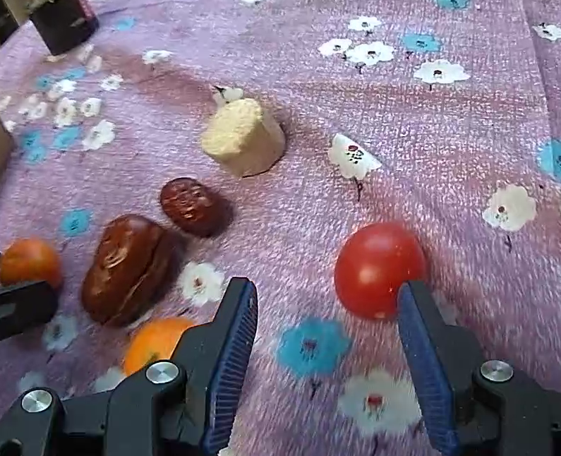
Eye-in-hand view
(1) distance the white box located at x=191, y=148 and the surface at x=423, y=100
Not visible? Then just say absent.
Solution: absent
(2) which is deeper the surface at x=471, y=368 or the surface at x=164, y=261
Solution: Probably the surface at x=164, y=261.
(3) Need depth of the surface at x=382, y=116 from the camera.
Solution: I'd estimate 193mm.
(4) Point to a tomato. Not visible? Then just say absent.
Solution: x=379, y=268
